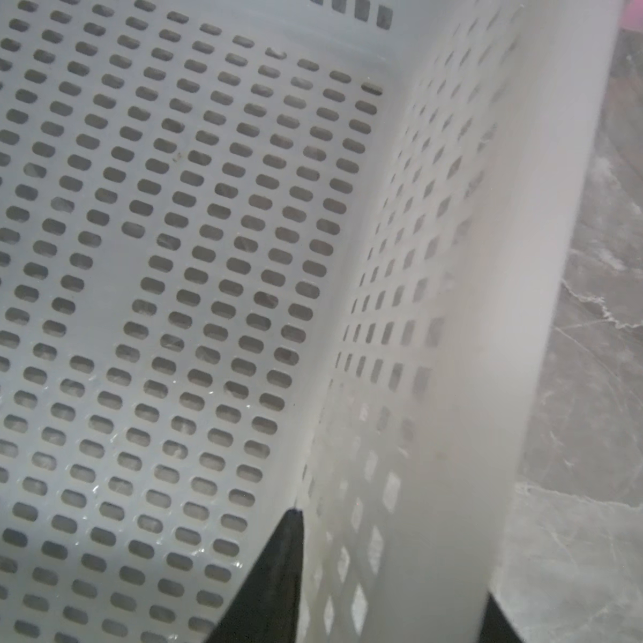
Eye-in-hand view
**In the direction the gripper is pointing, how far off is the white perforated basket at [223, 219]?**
9.5 cm

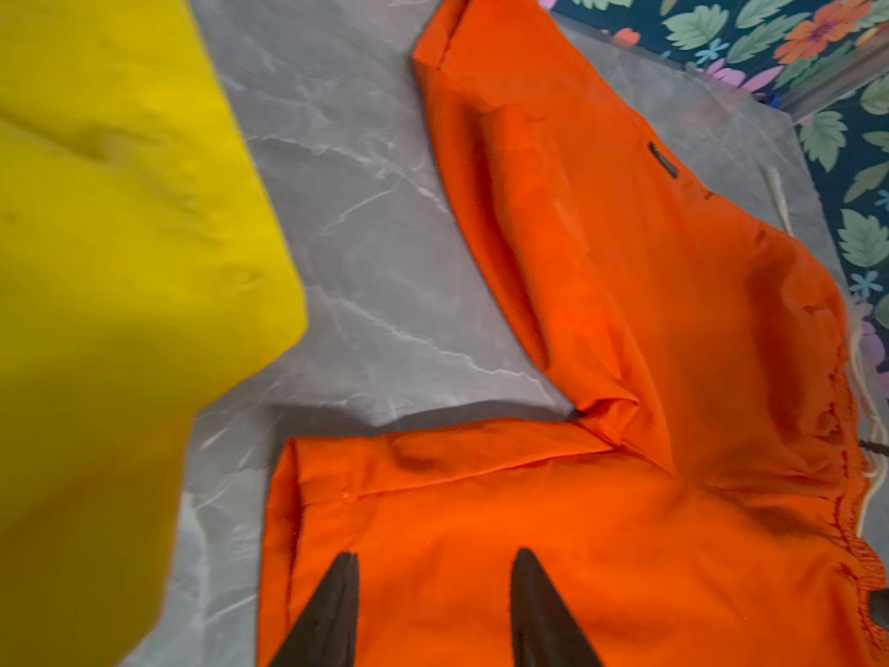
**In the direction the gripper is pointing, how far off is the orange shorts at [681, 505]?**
14.2 cm

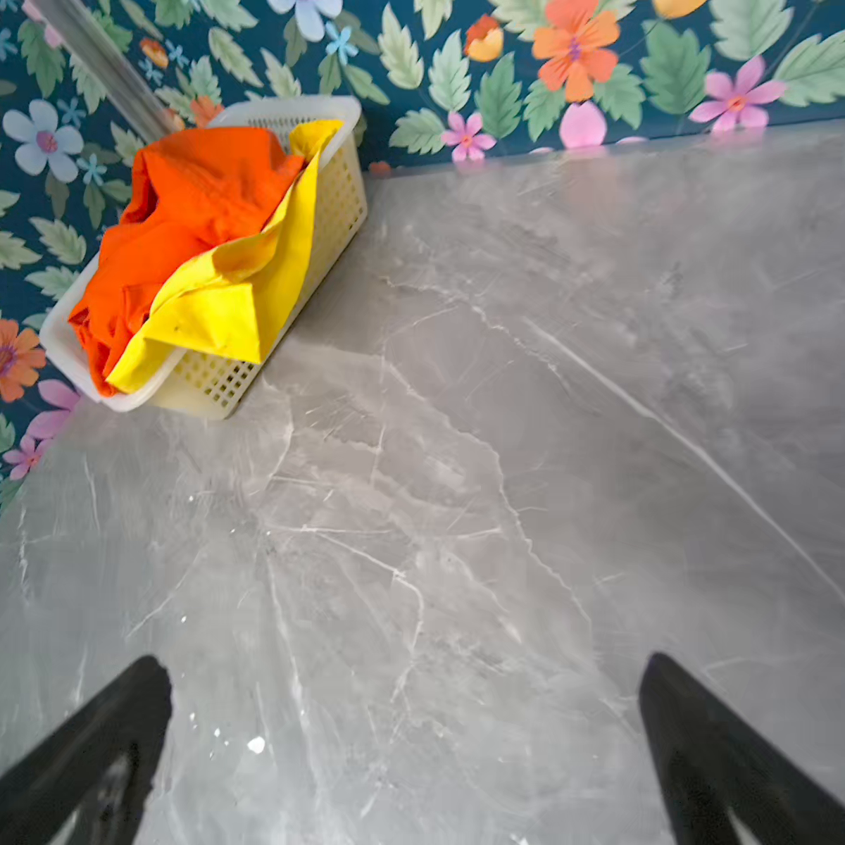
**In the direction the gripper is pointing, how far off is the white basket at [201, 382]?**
33.2 cm

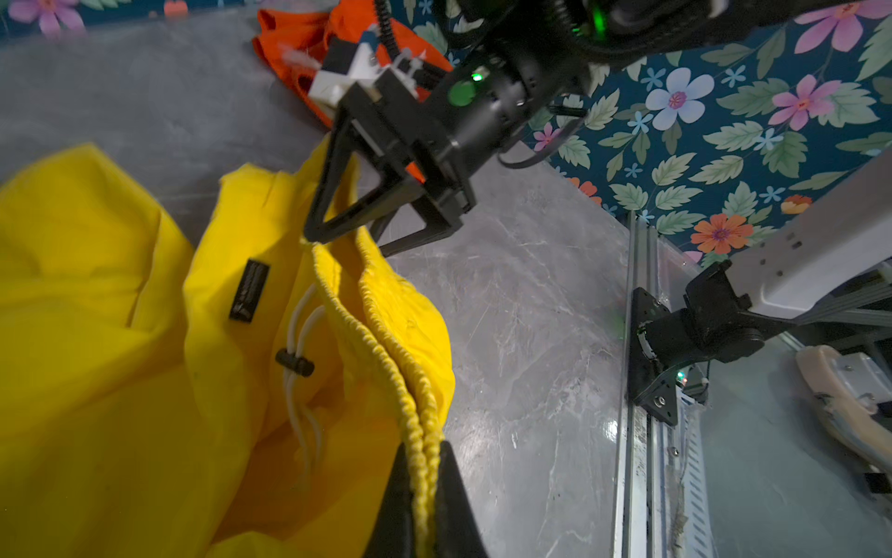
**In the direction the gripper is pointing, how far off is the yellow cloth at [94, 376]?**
8.4 cm

